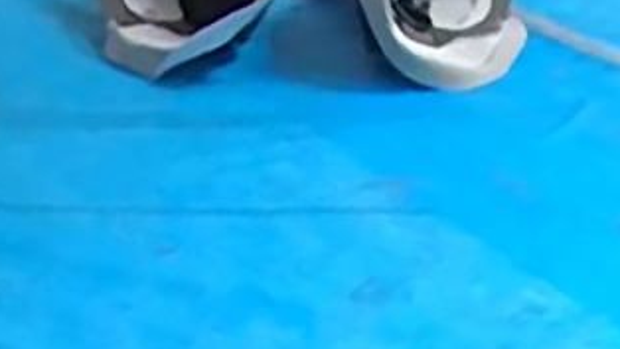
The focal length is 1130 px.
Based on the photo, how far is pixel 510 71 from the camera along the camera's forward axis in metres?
0.913

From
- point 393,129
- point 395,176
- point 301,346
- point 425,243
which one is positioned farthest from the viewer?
point 393,129

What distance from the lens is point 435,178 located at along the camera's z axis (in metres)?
0.730

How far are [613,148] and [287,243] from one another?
0.809 ft

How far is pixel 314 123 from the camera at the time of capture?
0.827m

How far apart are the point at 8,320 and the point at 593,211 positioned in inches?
13.41

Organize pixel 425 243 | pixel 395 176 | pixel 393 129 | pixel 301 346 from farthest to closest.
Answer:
1. pixel 393 129
2. pixel 395 176
3. pixel 425 243
4. pixel 301 346

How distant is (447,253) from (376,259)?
0.041 m

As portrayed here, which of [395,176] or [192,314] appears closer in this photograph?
[192,314]

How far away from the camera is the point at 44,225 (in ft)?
2.236

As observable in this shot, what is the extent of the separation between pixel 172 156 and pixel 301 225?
6.08 inches

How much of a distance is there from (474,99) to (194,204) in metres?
0.270

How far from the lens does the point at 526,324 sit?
56.7 centimetres

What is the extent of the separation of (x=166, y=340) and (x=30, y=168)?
263 mm

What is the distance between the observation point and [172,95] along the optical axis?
894 mm

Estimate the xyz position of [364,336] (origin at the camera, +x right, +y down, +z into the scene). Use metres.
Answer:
(0.026, 0.079, 0.559)

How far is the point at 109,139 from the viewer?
0.827 metres

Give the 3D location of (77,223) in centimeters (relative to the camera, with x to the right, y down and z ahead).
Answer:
(-14.0, 3.0, 67.9)

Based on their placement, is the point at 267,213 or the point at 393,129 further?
the point at 393,129

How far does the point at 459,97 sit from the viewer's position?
0.874 meters

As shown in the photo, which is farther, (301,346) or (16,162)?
(16,162)

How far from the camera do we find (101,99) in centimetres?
89.8

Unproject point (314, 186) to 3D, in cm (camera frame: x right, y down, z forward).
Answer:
(0.3, 0.7, 71.9)
